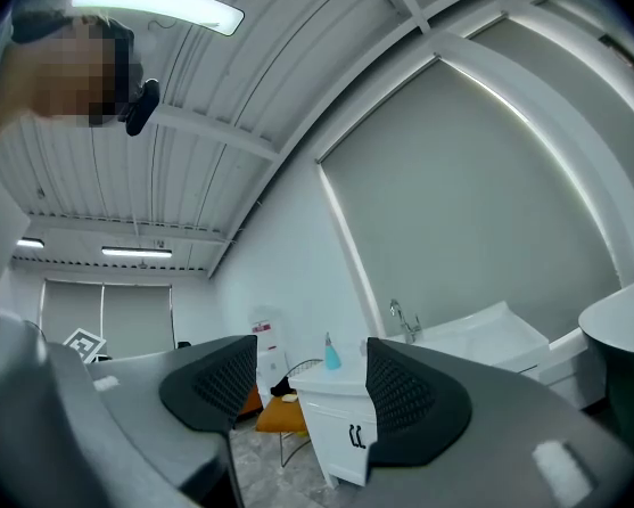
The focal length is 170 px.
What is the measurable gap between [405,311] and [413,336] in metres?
0.274

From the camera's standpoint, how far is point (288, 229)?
1705 millimetres

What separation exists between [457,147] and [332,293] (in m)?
1.318

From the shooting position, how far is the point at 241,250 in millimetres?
2590

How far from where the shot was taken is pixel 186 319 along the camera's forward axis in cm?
324.0

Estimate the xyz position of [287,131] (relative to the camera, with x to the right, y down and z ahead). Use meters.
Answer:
(-0.294, -1.241, 1.520)

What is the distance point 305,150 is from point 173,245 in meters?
2.899

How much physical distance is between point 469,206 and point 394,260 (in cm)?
57.9

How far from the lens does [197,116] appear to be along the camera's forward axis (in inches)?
42.51

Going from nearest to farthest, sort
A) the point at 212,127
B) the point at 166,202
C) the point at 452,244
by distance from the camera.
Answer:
the point at 452,244 → the point at 212,127 → the point at 166,202

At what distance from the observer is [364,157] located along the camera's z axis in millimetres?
1321

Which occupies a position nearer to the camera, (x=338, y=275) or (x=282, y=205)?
(x=338, y=275)

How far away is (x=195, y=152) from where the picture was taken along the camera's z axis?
142.2cm

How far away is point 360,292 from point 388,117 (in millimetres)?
1424

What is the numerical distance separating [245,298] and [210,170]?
1.799 meters

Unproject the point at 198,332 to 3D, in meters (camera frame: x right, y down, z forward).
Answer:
(-2.725, 1.797, 3.280)

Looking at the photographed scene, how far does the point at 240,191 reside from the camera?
2.128 meters

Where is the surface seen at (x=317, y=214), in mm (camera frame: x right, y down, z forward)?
(0, -329, 1418)

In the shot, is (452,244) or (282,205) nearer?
(452,244)

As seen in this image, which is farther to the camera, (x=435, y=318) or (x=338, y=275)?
(x=338, y=275)

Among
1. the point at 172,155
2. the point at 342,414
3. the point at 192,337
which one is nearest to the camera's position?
the point at 342,414

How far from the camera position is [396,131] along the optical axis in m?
1.119

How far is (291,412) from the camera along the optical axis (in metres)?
0.792
